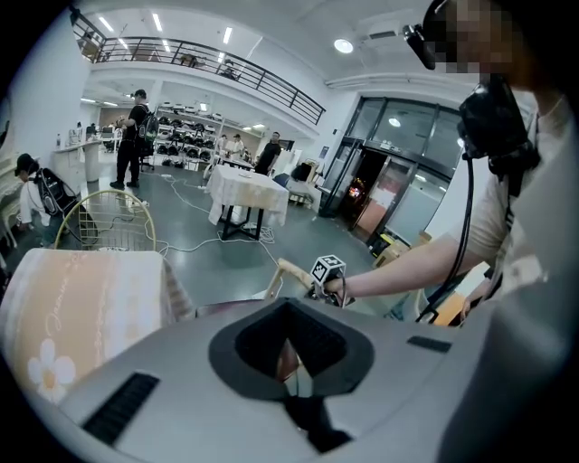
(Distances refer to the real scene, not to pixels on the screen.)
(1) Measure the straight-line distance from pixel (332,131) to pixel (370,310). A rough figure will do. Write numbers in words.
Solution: five hundred four centimetres
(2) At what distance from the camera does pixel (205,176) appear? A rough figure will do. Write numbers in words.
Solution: three hundred centimetres
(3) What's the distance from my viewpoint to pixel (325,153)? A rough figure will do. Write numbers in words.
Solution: four hundred thirteen centimetres
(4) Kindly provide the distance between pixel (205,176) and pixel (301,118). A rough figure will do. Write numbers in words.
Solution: three hundred fifty-three centimetres
